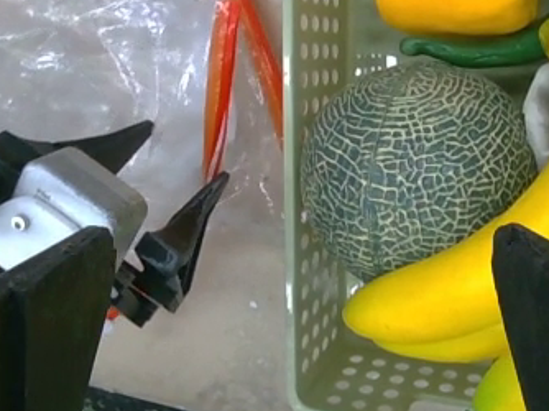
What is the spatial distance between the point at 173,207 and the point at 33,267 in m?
0.36

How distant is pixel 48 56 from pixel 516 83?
0.34m

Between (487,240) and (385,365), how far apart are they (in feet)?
0.59

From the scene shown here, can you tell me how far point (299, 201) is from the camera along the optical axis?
34.9 cm

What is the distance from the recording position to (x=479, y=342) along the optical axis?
0.28m

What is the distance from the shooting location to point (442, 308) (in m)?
0.26

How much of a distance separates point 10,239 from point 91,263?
4.70 inches

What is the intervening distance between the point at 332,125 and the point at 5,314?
22.1cm

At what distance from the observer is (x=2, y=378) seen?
0.10 m

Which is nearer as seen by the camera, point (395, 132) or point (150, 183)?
point (395, 132)

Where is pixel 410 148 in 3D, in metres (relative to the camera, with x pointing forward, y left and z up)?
(0.277, -0.059, 0.025)

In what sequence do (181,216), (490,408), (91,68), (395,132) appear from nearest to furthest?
(490,408) → (395,132) → (181,216) → (91,68)

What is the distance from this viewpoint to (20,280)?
0.359 ft

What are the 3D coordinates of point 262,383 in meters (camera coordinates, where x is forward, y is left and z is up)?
(0.477, 0.009, -0.129)

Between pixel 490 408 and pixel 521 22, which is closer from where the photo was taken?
pixel 490 408

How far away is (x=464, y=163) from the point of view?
10.71 inches

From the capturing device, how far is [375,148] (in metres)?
0.28

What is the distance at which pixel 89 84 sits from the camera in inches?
18.82

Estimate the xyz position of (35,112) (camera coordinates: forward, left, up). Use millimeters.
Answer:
(502, 184, 72)

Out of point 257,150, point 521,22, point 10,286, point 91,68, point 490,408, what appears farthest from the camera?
point 91,68

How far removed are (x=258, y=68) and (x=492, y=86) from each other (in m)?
0.16

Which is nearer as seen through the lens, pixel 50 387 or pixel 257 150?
pixel 50 387

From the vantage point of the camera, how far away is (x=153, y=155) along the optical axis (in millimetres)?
470
